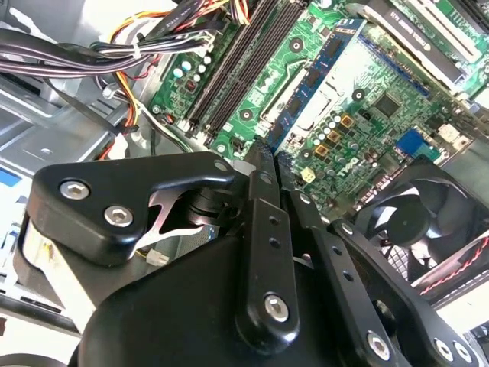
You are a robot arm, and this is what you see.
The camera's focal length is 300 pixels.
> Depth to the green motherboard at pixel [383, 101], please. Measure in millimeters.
281
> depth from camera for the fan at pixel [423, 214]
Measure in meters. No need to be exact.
0.23
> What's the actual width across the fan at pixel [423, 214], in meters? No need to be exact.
0.06
